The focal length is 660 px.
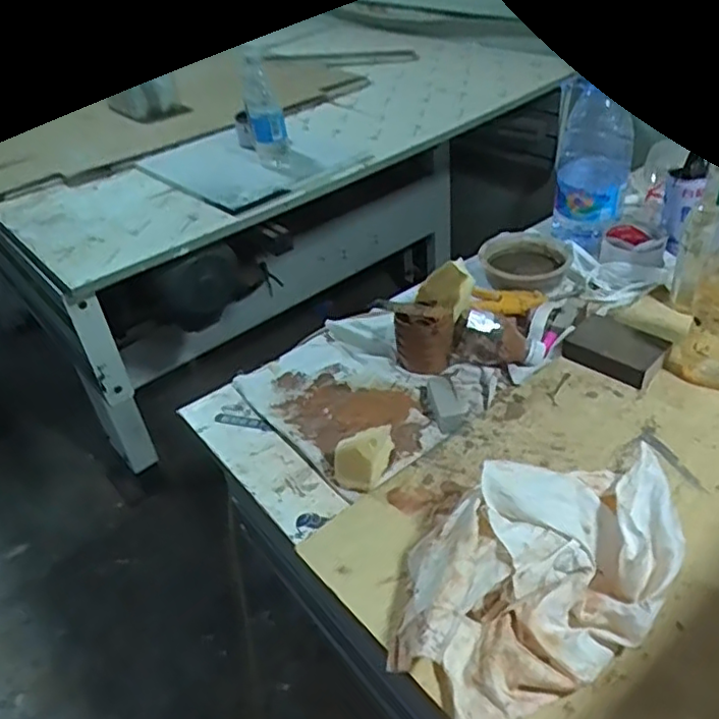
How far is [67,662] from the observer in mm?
1544

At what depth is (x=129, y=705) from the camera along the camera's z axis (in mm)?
1431

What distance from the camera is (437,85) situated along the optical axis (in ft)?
5.055

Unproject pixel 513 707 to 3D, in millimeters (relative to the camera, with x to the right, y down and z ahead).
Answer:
(107, 241, 457)

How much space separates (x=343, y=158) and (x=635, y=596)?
3.085 ft

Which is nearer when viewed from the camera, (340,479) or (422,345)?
(340,479)

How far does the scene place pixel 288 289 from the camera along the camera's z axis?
5.383 ft

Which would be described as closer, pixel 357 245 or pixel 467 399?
pixel 467 399

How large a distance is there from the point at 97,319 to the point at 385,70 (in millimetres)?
1054

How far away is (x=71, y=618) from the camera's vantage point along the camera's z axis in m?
1.662

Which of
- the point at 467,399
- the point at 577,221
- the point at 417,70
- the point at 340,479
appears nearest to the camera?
the point at 340,479

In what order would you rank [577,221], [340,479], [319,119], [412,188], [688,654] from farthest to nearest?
1. [412,188]
2. [319,119]
3. [577,221]
4. [340,479]
5. [688,654]

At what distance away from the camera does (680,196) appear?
88.0 cm

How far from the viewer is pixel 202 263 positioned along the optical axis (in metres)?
1.084

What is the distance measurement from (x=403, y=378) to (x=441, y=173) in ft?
4.159

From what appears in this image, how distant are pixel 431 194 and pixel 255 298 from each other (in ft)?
2.174

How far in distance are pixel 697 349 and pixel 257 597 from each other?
3.647ft

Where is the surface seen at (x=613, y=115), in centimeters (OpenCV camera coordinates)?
(34.3, -33.0, 89.1)

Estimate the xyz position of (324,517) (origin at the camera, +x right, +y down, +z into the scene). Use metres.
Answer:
(-0.034, 0.153, 0.639)

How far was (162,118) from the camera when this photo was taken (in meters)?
1.322

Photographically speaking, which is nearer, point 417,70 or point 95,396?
point 95,396

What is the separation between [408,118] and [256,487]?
1004 millimetres

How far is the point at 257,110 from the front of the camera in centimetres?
112.4
